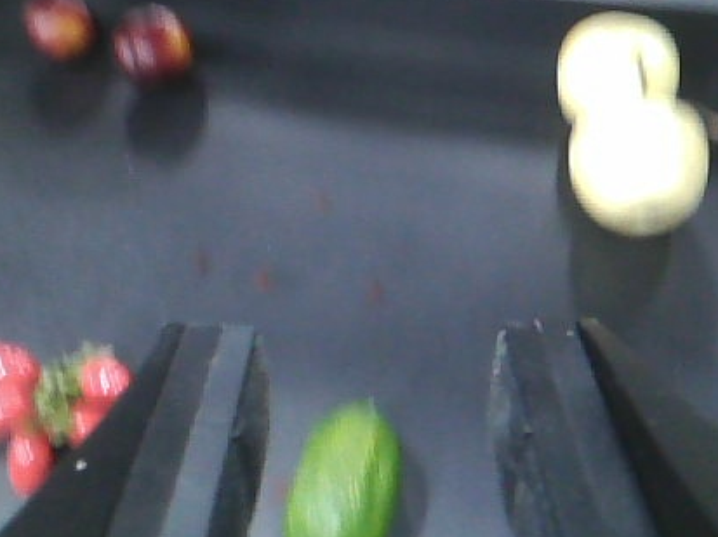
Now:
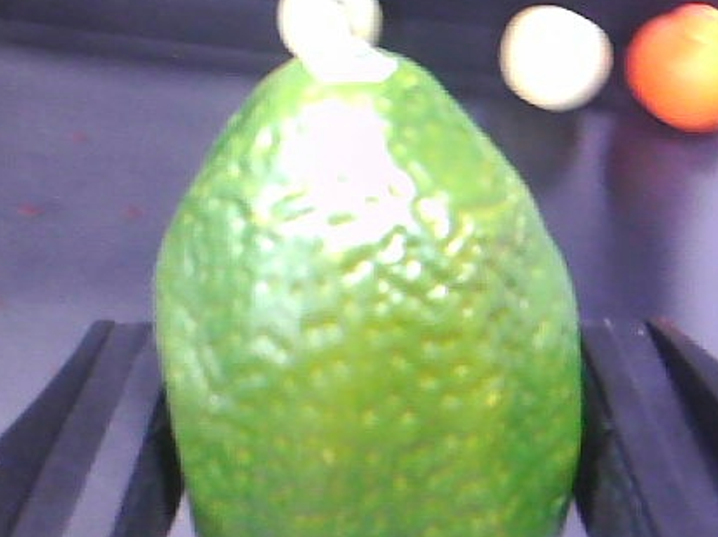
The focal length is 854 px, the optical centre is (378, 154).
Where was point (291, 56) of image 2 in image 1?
[566, 124]
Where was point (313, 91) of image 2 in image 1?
moved
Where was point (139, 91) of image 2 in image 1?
[389, 153]
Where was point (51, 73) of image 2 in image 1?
[296, 132]
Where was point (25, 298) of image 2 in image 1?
hidden
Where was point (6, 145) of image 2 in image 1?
[246, 208]
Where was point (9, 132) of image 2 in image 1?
[250, 194]
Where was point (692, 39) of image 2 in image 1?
out of view
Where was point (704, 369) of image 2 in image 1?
on the gripper
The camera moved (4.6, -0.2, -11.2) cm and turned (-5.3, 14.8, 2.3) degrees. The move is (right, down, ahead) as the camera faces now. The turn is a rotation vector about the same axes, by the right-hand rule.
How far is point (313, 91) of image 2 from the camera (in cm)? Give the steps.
In image 1: it moved, so can't triangulate
Depth ≈ 11.2 cm
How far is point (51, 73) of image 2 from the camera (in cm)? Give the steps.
In image 1: (296, 132)
Lens distortion: small
With the camera's turn undone = (296, 132) rotated by (5.3, -14.8, -2.3) degrees = (58, 56)
Parallax in y = 56 - 73 = -17 px
Pixels from centre = 56 - 154 = -98 px
Depth = (focal length × move down - pixels from centre × move ahead) / parallax = (854 × (-0.2) - (-98) × (-11.2)) / (-17) = (-170.8 - 1097.6) / (-17) = -1268.4 / (-17) = 74.6 cm
